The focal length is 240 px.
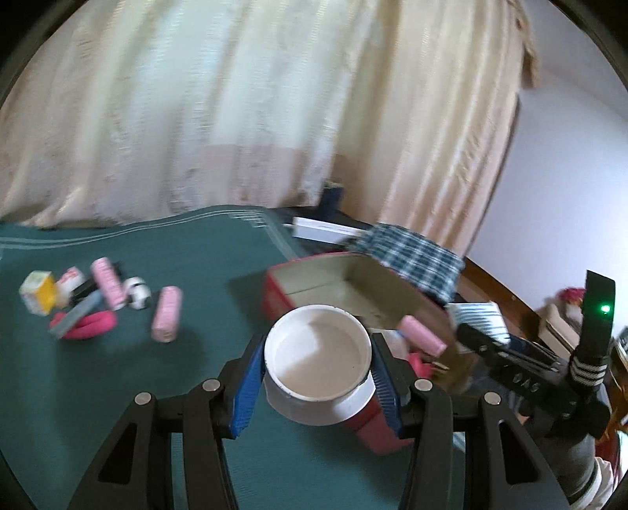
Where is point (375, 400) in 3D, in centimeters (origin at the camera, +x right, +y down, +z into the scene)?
(4.6, 9.8, 16.8)

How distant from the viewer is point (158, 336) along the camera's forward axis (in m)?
0.217

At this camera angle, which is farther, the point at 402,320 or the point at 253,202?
the point at 253,202

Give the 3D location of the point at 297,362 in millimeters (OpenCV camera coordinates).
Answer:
(-9, 41, 111)

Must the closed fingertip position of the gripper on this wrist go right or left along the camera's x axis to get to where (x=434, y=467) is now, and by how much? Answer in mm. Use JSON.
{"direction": "right", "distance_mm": 29}

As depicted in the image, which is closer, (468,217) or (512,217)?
(468,217)

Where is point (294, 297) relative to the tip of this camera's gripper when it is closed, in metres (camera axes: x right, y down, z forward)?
(-0.031, -0.003, 0.210)

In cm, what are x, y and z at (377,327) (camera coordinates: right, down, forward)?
(8.6, 7.3, 32.8)

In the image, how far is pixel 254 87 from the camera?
0.370 metres

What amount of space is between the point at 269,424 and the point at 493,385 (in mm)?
321

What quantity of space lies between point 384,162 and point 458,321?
0.495 m

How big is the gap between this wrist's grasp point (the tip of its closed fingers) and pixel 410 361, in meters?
0.166

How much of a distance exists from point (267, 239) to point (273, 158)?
216 millimetres

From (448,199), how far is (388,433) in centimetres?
109.2

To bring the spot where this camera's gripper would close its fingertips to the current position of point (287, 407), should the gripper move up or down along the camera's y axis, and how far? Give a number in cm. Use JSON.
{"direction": "down", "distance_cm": 2.9}

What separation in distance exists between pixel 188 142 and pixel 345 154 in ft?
1.411

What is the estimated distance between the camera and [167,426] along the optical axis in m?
0.060

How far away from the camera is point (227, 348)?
24.8 centimetres

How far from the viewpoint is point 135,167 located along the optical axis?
0.307 metres

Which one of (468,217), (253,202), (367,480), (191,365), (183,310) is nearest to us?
(367,480)

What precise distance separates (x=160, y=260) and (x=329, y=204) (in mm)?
386

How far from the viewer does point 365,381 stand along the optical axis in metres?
0.105

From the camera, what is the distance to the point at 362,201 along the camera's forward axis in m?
0.630

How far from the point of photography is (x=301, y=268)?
1.074ft

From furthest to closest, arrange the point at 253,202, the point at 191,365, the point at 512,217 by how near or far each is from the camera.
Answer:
the point at 512,217, the point at 253,202, the point at 191,365

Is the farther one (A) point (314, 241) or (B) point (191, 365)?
(A) point (314, 241)

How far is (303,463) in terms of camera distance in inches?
6.55
